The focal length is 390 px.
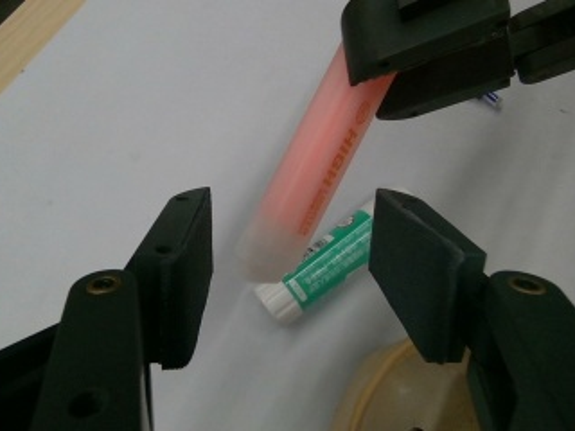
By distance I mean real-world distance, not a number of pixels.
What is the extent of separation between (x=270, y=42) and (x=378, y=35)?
21.3 cm

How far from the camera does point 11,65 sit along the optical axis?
0.337 m

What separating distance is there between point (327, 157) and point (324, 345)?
0.121 meters

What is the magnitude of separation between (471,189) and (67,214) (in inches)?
9.93

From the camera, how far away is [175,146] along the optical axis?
0.262 m

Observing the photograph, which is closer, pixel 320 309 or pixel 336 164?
pixel 336 164

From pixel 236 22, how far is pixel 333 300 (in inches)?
8.99

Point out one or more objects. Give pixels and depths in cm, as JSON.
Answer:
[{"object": "frosted cap", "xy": [283, 230], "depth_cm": 12.1}, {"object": "green-and-white glue stick", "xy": [322, 261], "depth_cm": 19.6}]

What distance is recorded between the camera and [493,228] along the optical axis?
0.222 meters

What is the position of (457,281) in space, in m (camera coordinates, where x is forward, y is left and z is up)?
(0.078, -0.033, -0.013)

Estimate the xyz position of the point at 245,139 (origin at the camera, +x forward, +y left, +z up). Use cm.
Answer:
(25.9, 2.8, 5.1)

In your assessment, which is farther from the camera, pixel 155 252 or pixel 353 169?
pixel 353 169

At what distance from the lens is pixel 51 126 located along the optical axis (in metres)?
0.278

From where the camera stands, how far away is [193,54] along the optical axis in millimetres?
295

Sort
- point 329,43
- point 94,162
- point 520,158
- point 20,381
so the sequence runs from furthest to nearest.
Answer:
point 329,43 > point 94,162 > point 520,158 > point 20,381

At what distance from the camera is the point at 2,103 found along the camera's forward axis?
29.2cm

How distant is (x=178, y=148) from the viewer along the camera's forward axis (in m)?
0.261

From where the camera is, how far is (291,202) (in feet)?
0.392
